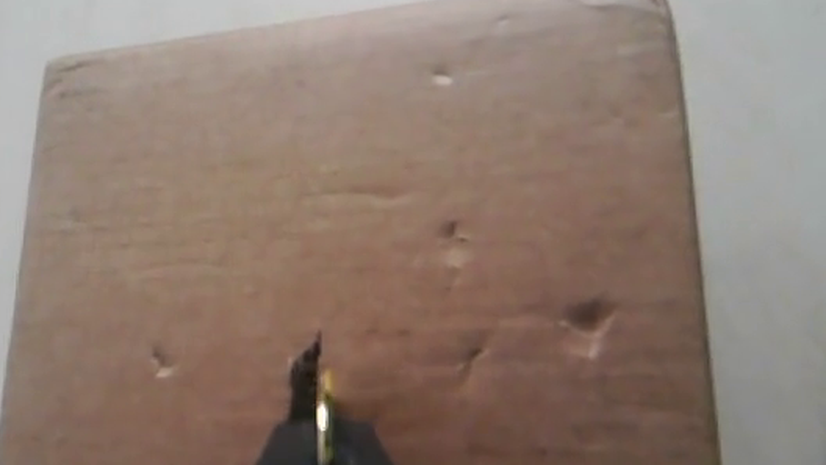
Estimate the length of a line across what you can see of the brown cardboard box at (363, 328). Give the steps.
Actual size ≈ 13.1 cm
Edges: (14, 328), (703, 328)
Size in the image = 703 − 14 = 689 px
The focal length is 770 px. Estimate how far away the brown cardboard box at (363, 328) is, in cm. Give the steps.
Distance = focal length × actual size / size in the image = 770 × 13.1 / 689 = 14.6 cm
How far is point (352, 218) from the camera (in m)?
0.145
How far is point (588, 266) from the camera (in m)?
0.129
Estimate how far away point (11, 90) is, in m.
0.321
